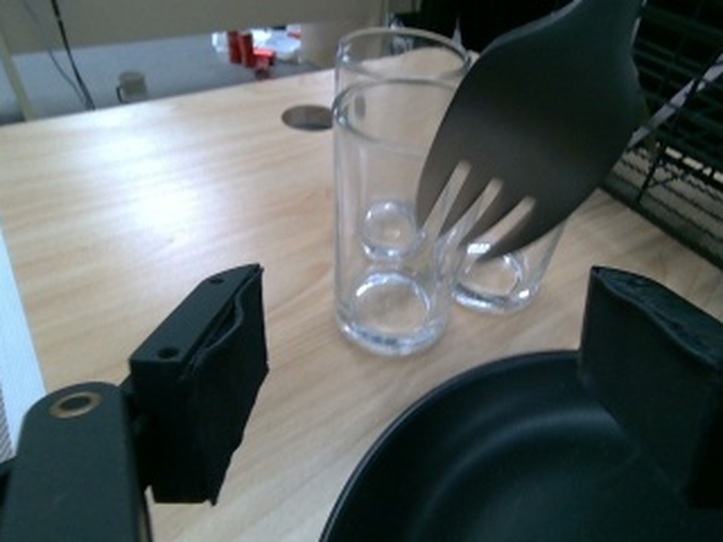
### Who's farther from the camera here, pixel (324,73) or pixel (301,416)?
Pixel (324,73) lies farther out.

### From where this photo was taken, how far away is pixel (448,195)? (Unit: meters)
The camera is 0.169m from pixel (448,195).

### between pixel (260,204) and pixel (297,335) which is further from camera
Pixel (260,204) is farther.

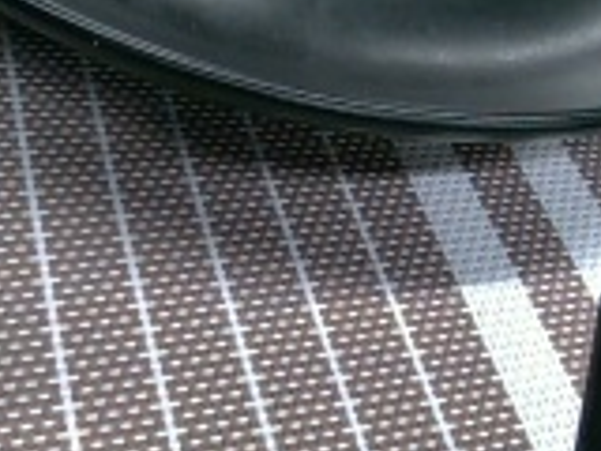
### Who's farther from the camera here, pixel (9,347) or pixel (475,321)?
Pixel (475,321) lies farther out.

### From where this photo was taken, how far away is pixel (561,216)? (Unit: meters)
The camera is 0.149m from pixel (561,216).

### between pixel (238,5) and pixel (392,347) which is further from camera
Pixel (238,5) is farther.

